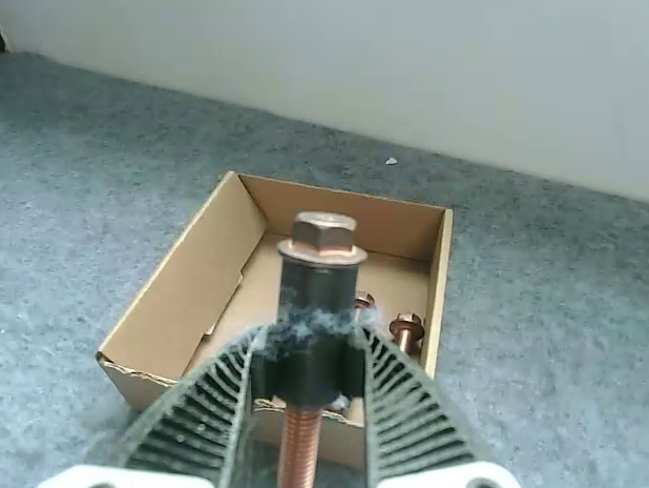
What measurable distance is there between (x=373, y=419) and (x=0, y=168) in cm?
46.3

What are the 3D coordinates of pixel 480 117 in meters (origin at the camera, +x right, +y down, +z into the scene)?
(0.132, -0.107, 0.397)

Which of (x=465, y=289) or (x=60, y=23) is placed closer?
(x=465, y=289)

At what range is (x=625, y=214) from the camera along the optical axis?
36.5 cm

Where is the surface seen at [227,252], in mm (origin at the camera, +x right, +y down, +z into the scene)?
(-63, 6, 309)

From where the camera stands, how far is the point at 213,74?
497 mm

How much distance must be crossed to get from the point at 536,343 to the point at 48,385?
0.921ft

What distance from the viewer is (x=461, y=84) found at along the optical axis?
1.270 feet

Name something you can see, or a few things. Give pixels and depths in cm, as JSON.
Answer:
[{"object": "copper-coloured bolt", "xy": [325, 235], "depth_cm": 10.5}, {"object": "black sleeve", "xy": [311, 306], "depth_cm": 10.6}]

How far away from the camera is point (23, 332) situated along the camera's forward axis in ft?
0.971

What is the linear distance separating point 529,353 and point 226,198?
211 mm

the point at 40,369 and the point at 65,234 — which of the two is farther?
the point at 65,234

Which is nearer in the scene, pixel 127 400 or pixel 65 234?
pixel 127 400

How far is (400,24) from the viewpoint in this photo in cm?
37.9

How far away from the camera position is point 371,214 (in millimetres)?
315

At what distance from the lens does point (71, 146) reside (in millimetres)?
453

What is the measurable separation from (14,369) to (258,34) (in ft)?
1.099

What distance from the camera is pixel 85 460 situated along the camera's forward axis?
23.7 centimetres
